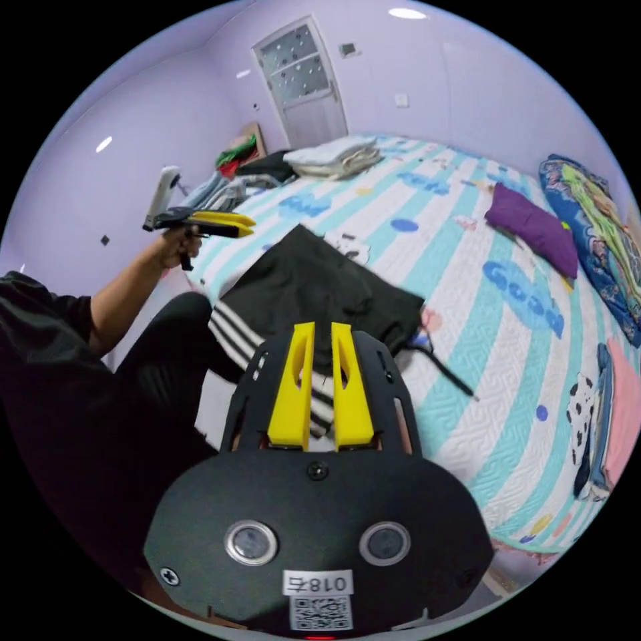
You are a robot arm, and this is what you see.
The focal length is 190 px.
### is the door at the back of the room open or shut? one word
Shut

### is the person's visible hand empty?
No, it's holding a gripper.

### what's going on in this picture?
A person in dark clothes is using hand-held grippers with yellow fingers to handle a black garment on a striped bed, with clothes and bedding around the edges.

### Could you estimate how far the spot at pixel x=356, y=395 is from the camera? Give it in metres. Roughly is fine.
About 0.07m.

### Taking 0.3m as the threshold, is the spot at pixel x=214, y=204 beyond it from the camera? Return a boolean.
true

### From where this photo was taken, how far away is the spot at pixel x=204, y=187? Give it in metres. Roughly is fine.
Maybe 0.56m.

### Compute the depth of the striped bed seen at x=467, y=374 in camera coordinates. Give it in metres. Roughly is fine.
About 0.21m from the camera.

